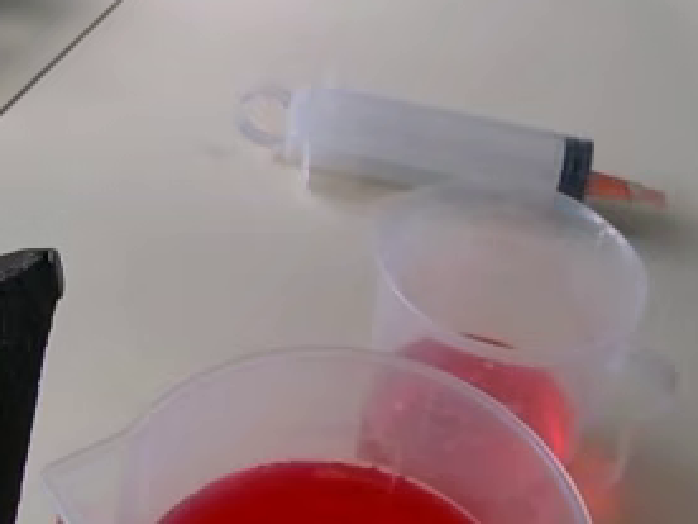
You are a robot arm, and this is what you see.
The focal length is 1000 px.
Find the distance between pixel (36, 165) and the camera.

426 mm

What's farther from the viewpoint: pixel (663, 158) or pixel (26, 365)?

pixel (663, 158)

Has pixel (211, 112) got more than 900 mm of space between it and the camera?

no

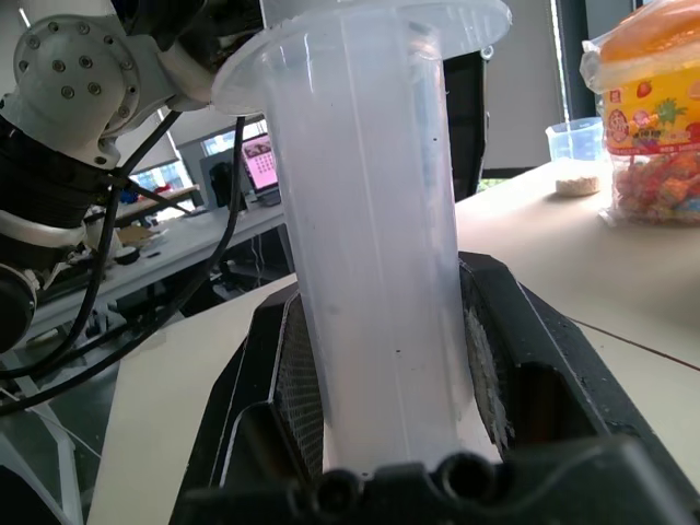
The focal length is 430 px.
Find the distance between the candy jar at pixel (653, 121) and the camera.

422 mm

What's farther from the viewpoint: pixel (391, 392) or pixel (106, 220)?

pixel (106, 220)

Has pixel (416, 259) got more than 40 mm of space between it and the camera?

yes

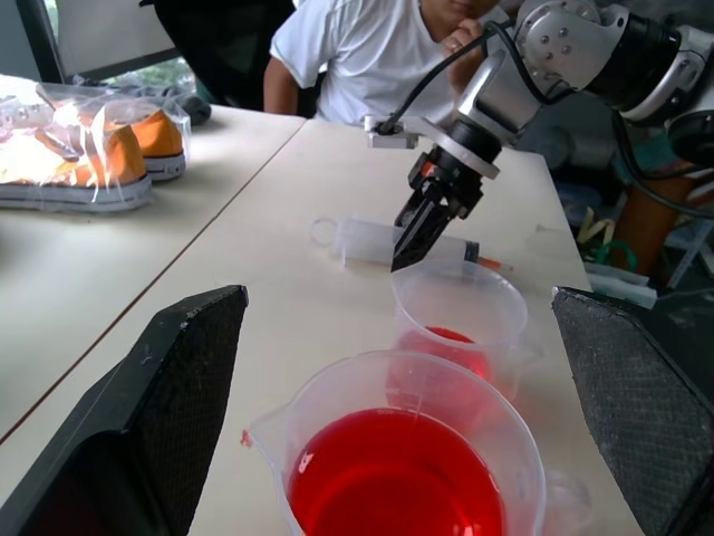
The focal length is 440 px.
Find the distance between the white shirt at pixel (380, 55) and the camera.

929 mm

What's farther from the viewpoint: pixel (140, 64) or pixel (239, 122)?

pixel (140, 64)

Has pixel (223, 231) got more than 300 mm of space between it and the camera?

yes

